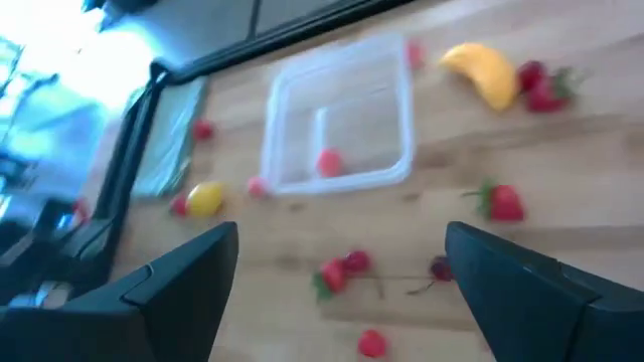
If columns are counted from the image's left edge, is the banana seen at (481, 69)'s column number minus the lemon seen at (204, 197)'s positive or negative? Return JSON.

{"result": "positive"}

For the slowest grab of the lemon seen at (204, 197), should the gripper parked at the left or right edge of the picture be used? Return JSON.

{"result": "right"}

Would pulling the banana seen at (481, 69) to the left bring it closer to the centre of the photo? Return JSON.

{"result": "yes"}

